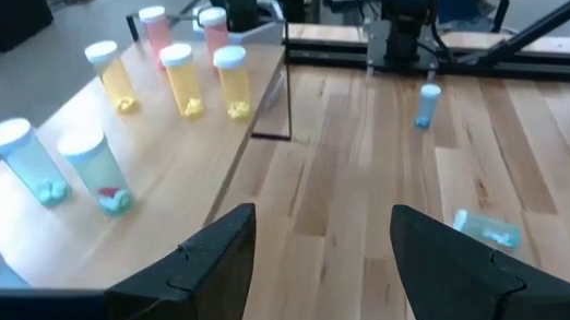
Operator: Could you work out how far sideways the hand has to go to line up with the pink white-capped bottle located at (151, 15)?
Robot: 6.3 inches left.
Operator: How far do the fingertips need to slide left or right to match up with the yellow medicine bottle located at (176, 54)?
Robot: 4.4 inches left.
Operator: Looking at this frame, should the TCP go left to align with the white cap located at (8, 135)? Yes or no?
Robot: Yes.
Operator: In the eye-in-hand camera, how far vertically is the yellow medicine bottle located at (176, 54) from the gripper's approach line?
Robot: 1.5 inches up.
Operator: how far do the fingers have to go forward to get to the white cap located at (8, 135)
Robot: 4.5 inches.
